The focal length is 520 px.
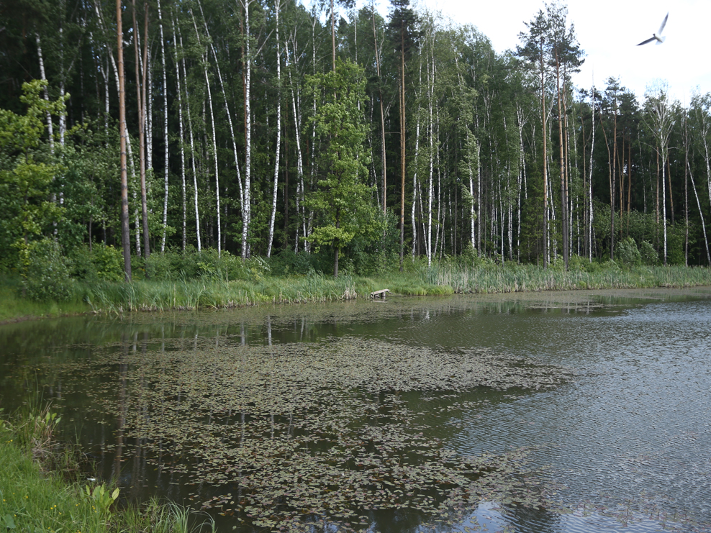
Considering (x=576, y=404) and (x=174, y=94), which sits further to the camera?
(x=174, y=94)

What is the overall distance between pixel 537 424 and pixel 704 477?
4.43ft

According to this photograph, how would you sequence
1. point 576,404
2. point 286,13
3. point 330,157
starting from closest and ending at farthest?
point 576,404
point 330,157
point 286,13

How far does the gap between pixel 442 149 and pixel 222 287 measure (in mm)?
19942

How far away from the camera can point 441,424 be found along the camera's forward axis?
4675mm

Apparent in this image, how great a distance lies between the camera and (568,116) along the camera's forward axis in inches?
1265

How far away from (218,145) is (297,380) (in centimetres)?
2204

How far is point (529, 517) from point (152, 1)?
58.0 feet

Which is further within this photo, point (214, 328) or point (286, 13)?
point (286, 13)

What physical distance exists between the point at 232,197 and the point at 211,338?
60.2 feet

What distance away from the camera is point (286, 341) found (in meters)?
8.87

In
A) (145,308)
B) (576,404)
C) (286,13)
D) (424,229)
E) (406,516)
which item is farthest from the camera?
(424,229)

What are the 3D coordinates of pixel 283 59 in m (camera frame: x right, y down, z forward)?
(-3.50, -10.04, 25.00)

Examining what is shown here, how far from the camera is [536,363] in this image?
723cm

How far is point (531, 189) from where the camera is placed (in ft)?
113

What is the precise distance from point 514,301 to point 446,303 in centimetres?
225

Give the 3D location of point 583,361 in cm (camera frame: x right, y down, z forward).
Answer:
(326, 136, 741)

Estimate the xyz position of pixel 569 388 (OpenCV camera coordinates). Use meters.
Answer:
(2.45, 1.39, 5.94)

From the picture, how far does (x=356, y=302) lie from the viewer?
51.3 feet

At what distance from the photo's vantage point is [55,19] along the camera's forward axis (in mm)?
17692

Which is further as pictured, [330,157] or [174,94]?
[174,94]

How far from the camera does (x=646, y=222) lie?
3436 centimetres

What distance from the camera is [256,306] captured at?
568 inches
